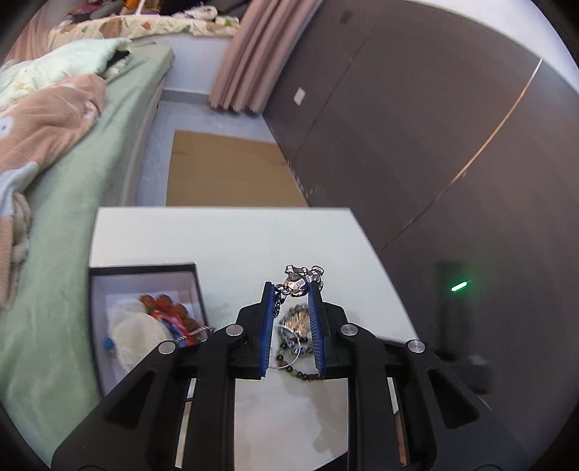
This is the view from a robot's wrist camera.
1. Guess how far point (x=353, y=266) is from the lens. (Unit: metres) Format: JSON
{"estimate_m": 0.354}
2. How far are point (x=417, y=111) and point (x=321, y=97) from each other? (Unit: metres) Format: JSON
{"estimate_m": 0.586}
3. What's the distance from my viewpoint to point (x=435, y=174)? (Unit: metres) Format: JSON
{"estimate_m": 0.582}
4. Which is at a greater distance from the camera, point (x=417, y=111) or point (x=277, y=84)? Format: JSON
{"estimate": "point (x=277, y=84)"}
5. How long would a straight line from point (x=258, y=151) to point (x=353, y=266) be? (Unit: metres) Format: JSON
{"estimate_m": 1.119}
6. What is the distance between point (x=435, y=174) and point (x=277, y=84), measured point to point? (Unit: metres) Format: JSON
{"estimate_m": 1.364}
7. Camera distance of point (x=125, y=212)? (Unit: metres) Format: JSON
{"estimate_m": 0.233}
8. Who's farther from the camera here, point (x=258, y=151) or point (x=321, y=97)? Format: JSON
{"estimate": "point (x=258, y=151)"}
